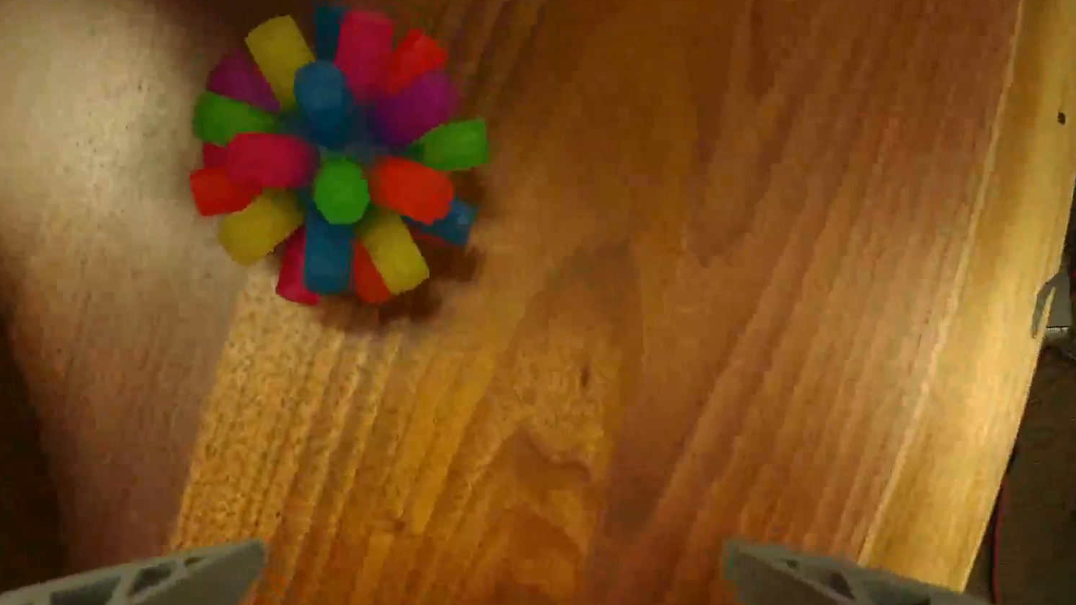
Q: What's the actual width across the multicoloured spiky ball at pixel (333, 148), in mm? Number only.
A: 70
